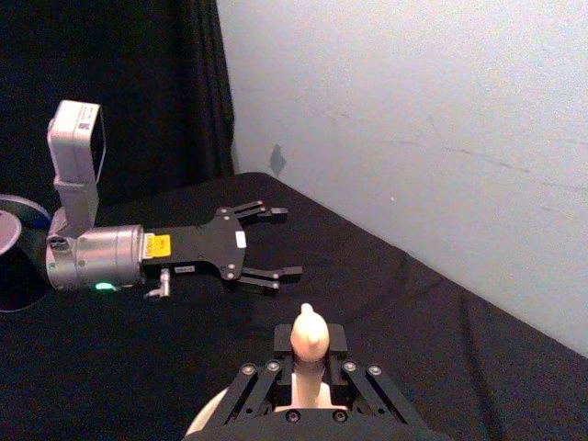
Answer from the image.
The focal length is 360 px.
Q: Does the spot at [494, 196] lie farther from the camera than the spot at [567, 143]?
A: Yes
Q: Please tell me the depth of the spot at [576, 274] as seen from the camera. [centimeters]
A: 37.1
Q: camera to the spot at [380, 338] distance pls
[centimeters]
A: 40.9
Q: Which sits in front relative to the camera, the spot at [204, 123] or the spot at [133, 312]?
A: spot at [133, 312]
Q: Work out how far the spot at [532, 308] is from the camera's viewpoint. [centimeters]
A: 42.1
